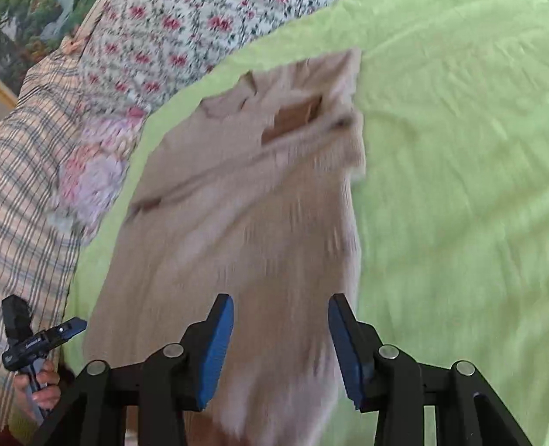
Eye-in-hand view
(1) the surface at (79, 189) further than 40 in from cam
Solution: no
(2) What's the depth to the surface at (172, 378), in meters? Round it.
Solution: The depth is 0.06 m.
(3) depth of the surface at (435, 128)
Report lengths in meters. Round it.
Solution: Approximately 0.18 m.
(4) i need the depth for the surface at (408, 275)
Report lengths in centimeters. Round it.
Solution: 14 cm, roughly.
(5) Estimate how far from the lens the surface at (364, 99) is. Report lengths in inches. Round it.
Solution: 10 in.
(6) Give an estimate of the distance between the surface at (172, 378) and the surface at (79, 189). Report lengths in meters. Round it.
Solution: It's about 0.77 m.
